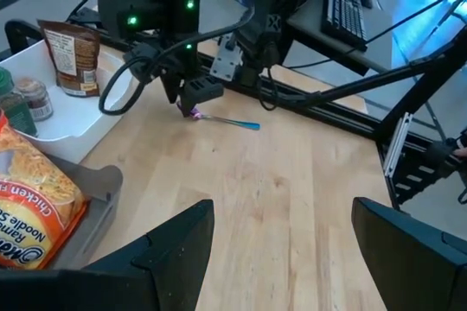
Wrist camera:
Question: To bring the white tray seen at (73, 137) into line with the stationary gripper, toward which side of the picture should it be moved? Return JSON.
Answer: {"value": "right"}

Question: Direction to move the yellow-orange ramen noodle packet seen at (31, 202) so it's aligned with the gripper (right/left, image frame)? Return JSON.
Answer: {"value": "right"}

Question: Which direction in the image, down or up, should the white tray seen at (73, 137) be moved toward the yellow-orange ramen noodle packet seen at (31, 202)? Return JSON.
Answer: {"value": "down"}

